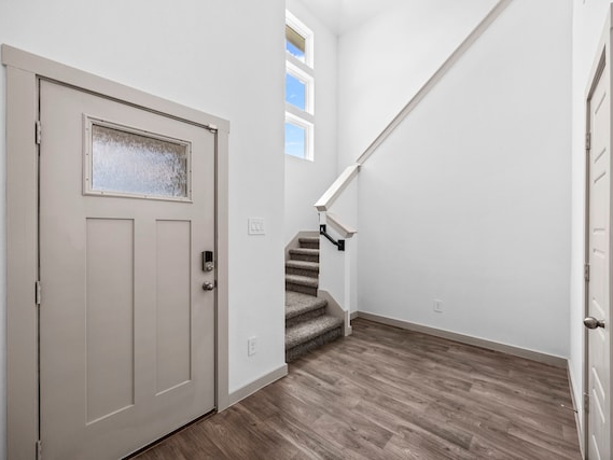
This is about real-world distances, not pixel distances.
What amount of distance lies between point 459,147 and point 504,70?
823 mm

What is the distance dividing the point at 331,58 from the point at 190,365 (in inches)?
216

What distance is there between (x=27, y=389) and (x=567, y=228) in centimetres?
388

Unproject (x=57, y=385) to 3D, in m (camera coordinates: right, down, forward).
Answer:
(-1.18, 0.74, 1.35)

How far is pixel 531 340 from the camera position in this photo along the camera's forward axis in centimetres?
272

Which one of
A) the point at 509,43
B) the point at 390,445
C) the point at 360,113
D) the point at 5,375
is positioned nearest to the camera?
the point at 5,375

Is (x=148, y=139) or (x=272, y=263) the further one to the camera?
(x=272, y=263)

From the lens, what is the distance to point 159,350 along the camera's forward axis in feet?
5.60

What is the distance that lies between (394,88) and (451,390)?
4.31 meters

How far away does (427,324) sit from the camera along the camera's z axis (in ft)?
11.0

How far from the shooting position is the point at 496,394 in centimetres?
213

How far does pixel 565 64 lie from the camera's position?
259 centimetres

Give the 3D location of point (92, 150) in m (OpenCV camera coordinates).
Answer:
(-1.09, -0.41, 1.45)

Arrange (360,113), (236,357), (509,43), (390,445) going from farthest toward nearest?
(360,113) → (509,43) → (236,357) → (390,445)

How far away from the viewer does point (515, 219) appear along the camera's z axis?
2.81m

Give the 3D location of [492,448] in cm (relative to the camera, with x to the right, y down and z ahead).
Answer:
(106, 124, 161)

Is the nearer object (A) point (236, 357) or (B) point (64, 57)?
(B) point (64, 57)

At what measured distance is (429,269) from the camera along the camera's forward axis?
3.36 metres

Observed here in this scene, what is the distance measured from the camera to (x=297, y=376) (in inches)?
94.9

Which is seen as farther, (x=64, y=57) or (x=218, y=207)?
(x=218, y=207)

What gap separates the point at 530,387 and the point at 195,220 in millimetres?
2821

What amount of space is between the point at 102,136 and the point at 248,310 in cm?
144

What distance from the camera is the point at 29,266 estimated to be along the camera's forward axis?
4.14 ft
